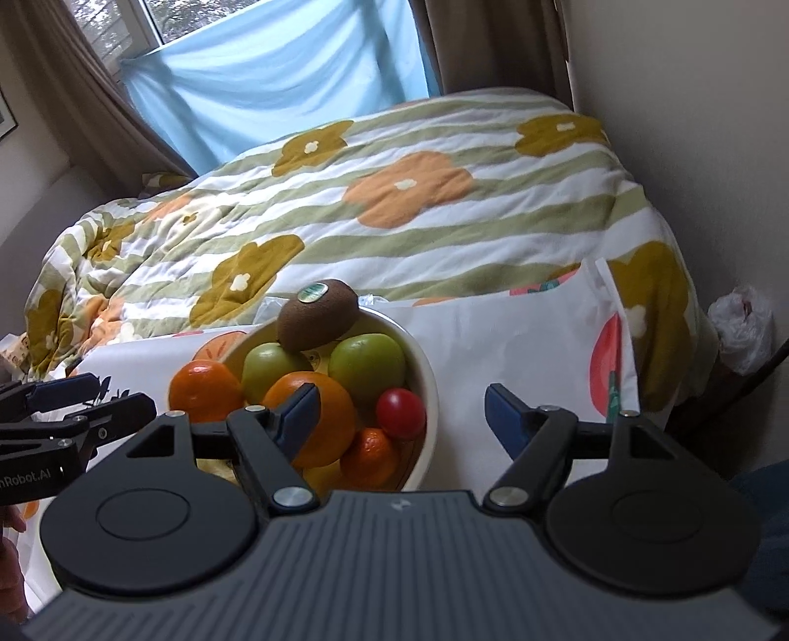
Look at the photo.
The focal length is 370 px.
- Locate a small mandarin and estimate the distance from the camera (millimetres).
- (370, 451), 202 millimeters
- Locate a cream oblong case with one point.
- no cream oblong case in this image
- How far does the camera sit from the fruit-print cloth located at (518, 345)? A rough figure will do.
- approximately 264 millimeters
- Point to a kiwi, then give the depth in millimetres.
- (318, 321), 249 millimeters
- The small red tomato: how wide? A rough figure will do.
- approximately 31 millimeters
